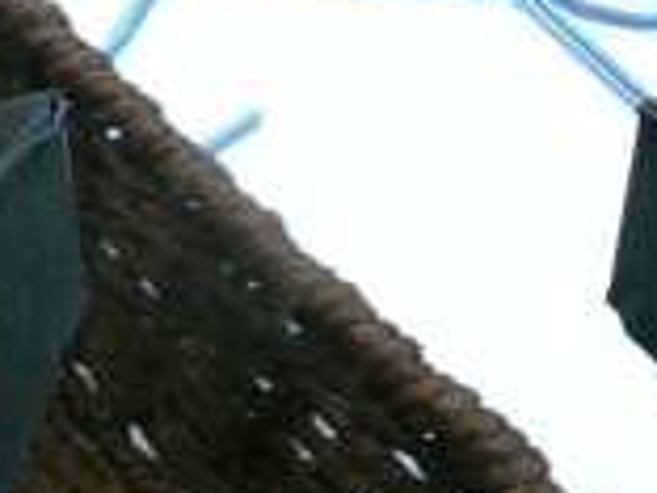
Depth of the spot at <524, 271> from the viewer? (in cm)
30.1

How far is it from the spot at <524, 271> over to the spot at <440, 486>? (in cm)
17.6

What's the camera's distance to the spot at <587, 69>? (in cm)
36.4

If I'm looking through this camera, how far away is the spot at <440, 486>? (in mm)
134

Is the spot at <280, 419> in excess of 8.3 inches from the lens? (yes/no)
No

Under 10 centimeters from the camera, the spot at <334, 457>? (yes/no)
No

